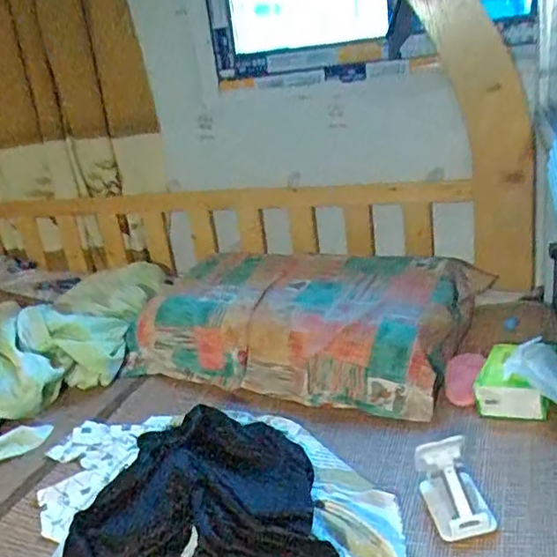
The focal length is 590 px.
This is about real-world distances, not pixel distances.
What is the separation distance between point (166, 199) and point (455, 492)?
0.954 m

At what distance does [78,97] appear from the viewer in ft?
4.495

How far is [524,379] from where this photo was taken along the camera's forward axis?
0.831 metres

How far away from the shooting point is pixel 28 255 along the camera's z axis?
1.579 meters

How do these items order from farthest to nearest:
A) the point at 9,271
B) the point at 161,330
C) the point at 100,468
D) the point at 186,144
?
1. the point at 9,271
2. the point at 186,144
3. the point at 161,330
4. the point at 100,468

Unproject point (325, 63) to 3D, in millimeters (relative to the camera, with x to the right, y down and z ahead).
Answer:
(93, -423, 1167)

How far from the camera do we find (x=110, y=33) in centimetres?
125.7

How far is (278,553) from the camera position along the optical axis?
2.107ft

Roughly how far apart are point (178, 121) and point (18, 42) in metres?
0.401

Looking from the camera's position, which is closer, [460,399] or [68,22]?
[460,399]

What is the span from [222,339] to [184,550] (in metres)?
0.431

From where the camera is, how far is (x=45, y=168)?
1472 mm

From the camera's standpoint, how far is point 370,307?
101.1cm

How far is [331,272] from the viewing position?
1.170 metres

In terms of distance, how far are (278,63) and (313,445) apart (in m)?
0.808

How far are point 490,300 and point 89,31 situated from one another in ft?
3.323

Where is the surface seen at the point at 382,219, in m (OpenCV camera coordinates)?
(0.229, -0.129, 1.299)

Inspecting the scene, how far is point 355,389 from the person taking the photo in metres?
0.953

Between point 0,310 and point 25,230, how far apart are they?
307 mm

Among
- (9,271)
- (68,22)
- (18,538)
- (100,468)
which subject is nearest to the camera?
(18,538)

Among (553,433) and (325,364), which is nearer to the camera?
(553,433)

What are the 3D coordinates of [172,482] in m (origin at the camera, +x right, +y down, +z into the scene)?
(-0.134, 0.257, 0.746)
